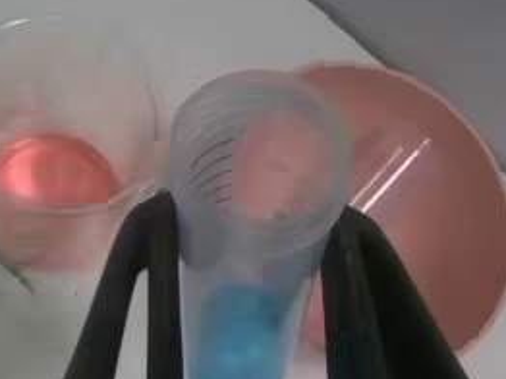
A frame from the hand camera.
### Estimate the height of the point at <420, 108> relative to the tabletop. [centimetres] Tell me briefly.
Its height is 6.6 centimetres.

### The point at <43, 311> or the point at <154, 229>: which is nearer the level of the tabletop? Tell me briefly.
The point at <43, 311> is lower.

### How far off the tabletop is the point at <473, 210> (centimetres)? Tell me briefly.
Its height is 5.6 centimetres.

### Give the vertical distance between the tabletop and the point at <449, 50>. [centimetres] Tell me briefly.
Its height is 4.3 centimetres.

